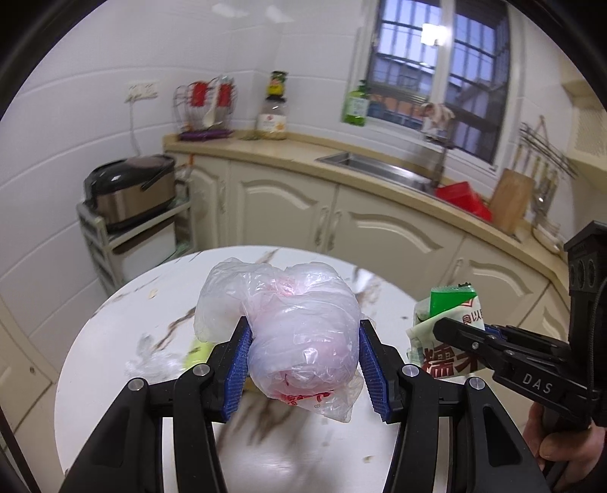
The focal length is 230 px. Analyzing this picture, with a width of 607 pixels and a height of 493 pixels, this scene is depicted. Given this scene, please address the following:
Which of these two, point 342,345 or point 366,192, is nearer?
point 342,345

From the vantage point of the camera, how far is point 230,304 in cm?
14.6

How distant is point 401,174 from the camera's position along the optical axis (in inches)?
41.08

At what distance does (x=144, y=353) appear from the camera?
0.828ft

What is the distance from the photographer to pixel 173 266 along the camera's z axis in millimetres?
401

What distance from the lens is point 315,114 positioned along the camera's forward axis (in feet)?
3.824

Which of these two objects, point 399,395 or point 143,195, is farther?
point 143,195

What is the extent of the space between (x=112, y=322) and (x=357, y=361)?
35.6 centimetres

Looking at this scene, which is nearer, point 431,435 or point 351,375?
point 431,435

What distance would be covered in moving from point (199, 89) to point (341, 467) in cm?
132.4

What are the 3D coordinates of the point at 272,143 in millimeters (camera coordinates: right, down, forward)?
(-154, -605, 1062)

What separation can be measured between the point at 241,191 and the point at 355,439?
0.921 meters

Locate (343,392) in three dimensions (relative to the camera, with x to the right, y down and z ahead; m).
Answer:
(0.022, 0.070, 0.122)

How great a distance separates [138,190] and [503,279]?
1.323 m

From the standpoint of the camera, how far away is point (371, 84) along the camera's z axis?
104.1cm

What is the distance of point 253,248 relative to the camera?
47.6 centimetres

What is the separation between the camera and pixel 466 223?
63.5cm
